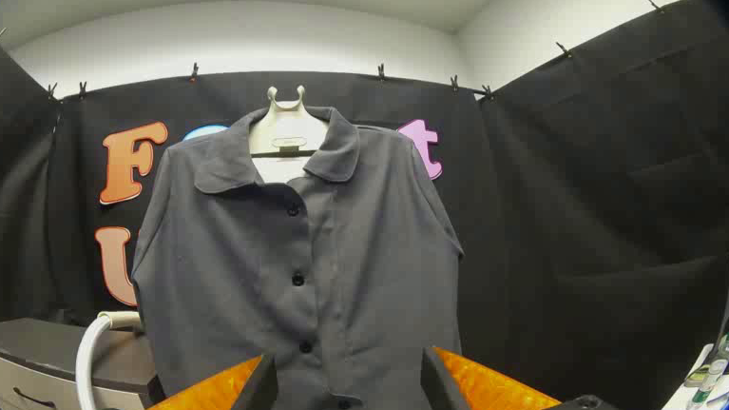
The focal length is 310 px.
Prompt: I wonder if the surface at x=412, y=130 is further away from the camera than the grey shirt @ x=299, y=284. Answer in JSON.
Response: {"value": true}

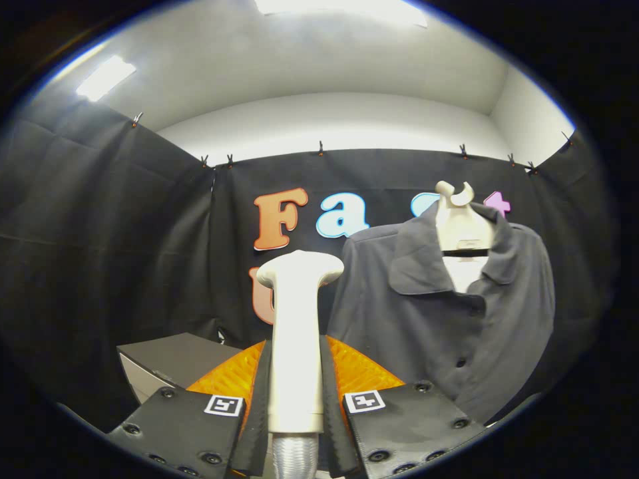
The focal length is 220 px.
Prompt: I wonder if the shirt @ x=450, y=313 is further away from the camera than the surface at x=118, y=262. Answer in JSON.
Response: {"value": false}

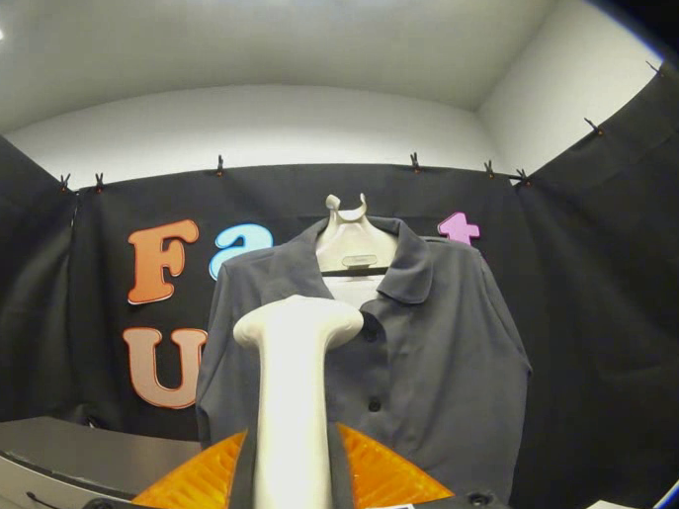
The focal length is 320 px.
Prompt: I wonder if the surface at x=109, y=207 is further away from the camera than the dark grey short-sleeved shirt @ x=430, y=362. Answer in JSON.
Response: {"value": true}

